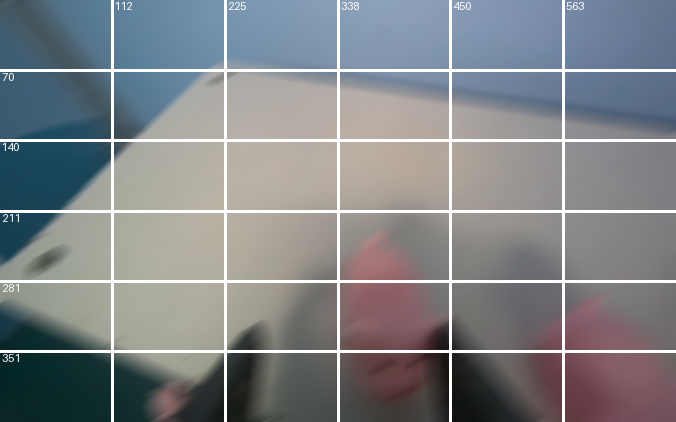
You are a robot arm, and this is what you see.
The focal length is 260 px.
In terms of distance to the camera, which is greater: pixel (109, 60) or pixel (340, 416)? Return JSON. {"value": "pixel (109, 60)"}
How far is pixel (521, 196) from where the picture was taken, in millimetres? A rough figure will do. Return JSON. {"value_mm": 143}
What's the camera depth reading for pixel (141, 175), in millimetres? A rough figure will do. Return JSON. {"value_mm": 160}
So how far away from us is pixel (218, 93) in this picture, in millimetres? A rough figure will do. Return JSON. {"value_mm": 201}
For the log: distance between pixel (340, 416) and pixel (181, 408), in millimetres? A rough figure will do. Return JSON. {"value_mm": 55}
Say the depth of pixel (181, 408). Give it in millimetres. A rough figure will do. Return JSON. {"value_mm": 67}
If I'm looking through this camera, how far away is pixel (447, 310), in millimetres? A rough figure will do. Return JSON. {"value_mm": 116}
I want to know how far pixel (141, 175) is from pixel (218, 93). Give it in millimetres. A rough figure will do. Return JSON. {"value_mm": 82}
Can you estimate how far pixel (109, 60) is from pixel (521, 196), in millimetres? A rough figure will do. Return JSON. {"value_mm": 621}
